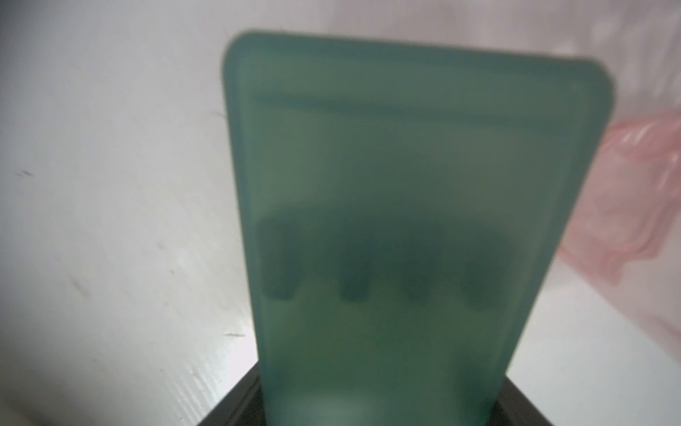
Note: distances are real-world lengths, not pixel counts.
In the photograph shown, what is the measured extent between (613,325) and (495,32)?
0.141 m

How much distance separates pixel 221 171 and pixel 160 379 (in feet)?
0.343

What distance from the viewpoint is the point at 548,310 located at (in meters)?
0.114

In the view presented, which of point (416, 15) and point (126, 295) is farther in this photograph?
point (126, 295)

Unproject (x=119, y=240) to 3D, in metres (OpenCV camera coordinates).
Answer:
(-0.096, 0.008, 0.097)

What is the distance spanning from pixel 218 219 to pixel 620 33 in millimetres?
157

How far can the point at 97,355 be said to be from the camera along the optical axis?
0.112 m

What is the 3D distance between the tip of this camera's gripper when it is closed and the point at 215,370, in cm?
7.9

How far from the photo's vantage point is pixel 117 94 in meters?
0.084

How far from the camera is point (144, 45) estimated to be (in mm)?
80

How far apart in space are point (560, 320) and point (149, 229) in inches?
7.48

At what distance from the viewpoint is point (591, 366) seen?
0.415 feet

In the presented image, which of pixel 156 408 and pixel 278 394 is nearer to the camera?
pixel 278 394

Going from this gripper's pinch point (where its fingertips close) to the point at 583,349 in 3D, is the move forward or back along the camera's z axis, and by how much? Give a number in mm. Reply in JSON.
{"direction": "forward", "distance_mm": 28}

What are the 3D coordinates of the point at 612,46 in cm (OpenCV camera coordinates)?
(8.9, -5.6, 8.2)

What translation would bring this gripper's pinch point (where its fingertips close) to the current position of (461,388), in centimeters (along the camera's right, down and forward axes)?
(2.3, -1.0, -3.3)

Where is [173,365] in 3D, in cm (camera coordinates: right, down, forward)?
(-8.7, 6.6, 11.6)

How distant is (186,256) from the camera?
0.100 m

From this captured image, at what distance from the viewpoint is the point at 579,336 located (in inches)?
4.72

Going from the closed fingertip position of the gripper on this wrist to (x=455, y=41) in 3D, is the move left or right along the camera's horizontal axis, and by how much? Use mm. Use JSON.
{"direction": "right", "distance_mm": 30}

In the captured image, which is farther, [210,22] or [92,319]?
[92,319]

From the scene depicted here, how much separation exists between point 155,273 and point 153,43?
8.2 centimetres

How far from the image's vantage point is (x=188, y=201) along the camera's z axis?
94mm

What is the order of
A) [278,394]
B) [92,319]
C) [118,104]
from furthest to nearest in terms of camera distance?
[92,319], [118,104], [278,394]

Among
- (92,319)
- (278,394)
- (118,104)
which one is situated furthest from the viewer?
(92,319)

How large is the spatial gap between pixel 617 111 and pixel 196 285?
0.582 ft

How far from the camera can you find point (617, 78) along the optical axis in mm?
85
